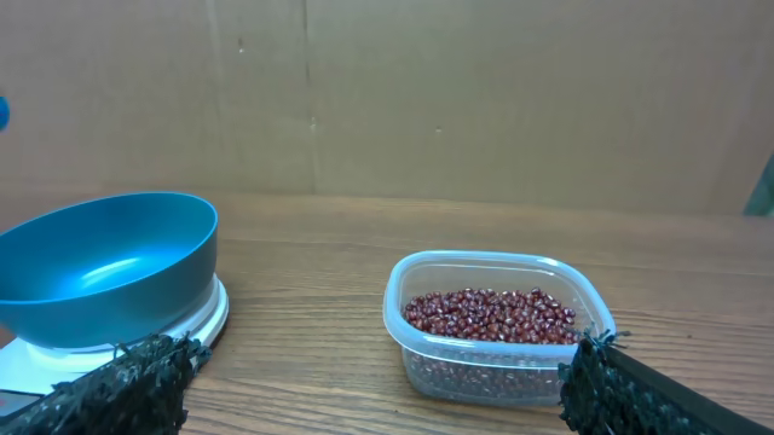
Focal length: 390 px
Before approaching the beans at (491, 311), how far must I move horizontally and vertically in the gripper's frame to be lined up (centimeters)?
8.7 to the right; 13.4 down

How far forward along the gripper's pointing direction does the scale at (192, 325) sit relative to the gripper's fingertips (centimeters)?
17.9

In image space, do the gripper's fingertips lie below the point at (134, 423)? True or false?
False.

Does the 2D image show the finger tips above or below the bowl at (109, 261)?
Below.

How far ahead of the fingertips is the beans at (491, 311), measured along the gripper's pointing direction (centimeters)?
18.9

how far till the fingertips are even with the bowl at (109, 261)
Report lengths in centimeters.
24.7

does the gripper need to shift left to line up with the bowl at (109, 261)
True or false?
True.

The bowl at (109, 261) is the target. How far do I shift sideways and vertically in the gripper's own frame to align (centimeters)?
26.4 to the left; 12.4 down

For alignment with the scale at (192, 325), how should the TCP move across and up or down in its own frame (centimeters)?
15.7 to the left; 14.3 down

